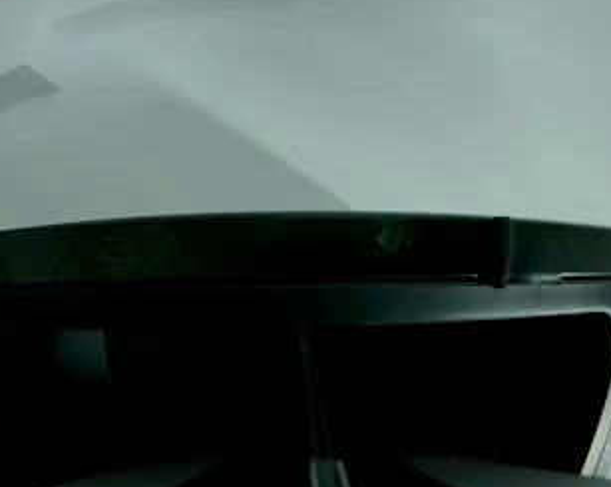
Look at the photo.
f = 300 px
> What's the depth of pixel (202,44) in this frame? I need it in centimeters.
47.1 centimeters
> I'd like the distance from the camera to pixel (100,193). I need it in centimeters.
47.1 centimeters
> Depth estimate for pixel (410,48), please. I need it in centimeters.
47.6 centimeters
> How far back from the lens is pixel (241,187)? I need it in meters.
0.479 meters
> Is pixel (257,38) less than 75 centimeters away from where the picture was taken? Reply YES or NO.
YES
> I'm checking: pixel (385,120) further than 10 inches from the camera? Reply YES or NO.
YES
